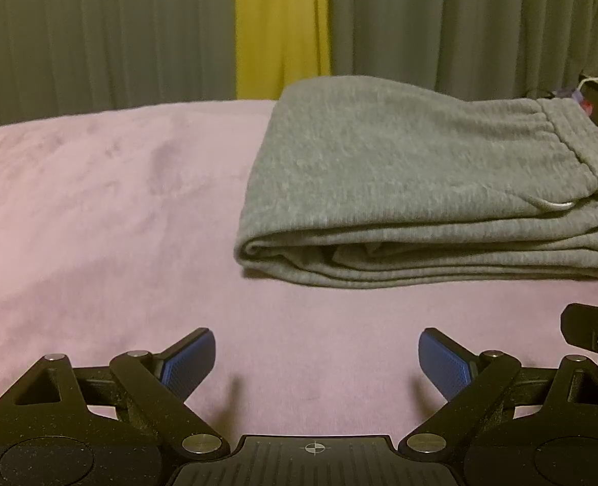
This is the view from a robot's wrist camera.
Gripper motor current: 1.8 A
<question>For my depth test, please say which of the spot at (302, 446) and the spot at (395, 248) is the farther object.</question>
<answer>It's the spot at (395, 248).</answer>
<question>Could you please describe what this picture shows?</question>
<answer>A folded grey garment lies on a soft pink surface in front of curtains, with a black gripper with blue-padded fingers at the bottom of the view.</answer>
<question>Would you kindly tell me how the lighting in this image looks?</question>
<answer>Rather dim and warm</answer>
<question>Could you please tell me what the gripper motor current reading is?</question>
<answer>The gripper motor current is 1.8 A.</answer>
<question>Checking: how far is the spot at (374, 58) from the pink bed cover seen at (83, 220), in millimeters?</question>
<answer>Around 1104 millimeters.</answer>
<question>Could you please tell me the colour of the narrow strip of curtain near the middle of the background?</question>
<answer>Yellow</answer>
